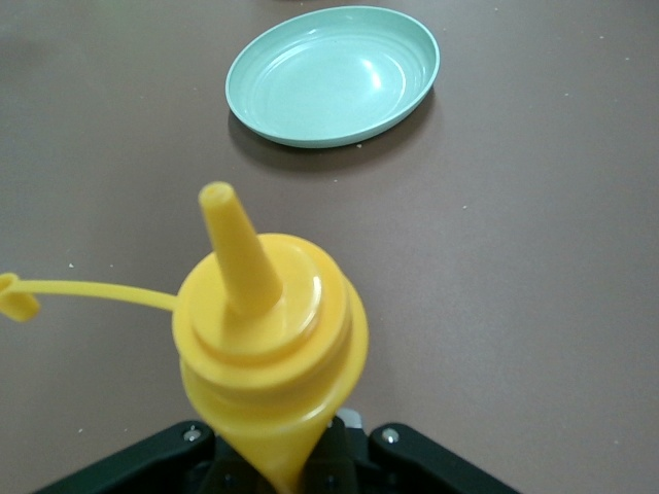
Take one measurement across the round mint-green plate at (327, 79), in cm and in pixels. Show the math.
Physical size ≈ 19.5 cm
Edges: (227, 98), (439, 56)
Size in the image = √((439 − 227)² + (98 − 56)²) = 216 px
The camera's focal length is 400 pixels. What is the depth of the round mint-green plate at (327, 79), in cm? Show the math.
Distance = focal length × physical size / size in the image = 400 × 19.5 / 216 = 36.1 cm
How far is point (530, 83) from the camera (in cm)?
35.0
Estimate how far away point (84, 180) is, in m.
0.375
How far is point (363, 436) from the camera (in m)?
0.120
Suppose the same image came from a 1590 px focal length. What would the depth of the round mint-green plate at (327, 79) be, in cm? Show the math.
Distance = focal length × physical size / size in the image = 1590 × 19.5 / 216 = 143.5 cm
